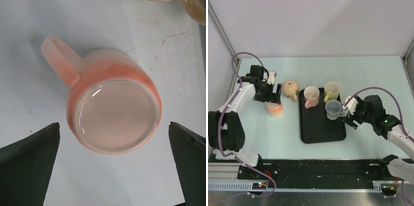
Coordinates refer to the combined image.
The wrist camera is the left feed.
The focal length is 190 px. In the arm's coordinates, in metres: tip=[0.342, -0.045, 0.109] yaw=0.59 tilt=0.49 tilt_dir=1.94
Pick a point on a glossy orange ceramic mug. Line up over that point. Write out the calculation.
Glossy orange ceramic mug: pixel (115, 114)
Where the gripper would land: (113, 124)
Error right in the picture ≈ 0.000 m
Error up in the picture ≈ 0.009 m
Picture right, in the arm's axes = (cos(yaw), sin(yaw)) = (cos(0.59), sin(0.59)) = (0.831, 0.556)
Picture up, in the arm's axes = (-sin(yaw), cos(yaw)) = (-0.556, 0.831)
Move = error right × picture right + error up × picture up = 0.000 × (0.831, 0.556) + 0.009 × (-0.556, 0.831) = (-0.005, 0.007) m
Target = tip + move = (0.342, -0.045) + (-0.005, 0.007) = (0.337, -0.038) m
Length of the move = √((-0.005)² + 0.007²) = 0.009 m
Lined up to begin with (within 0.02 m)? 0.009 < 0.02, so yes
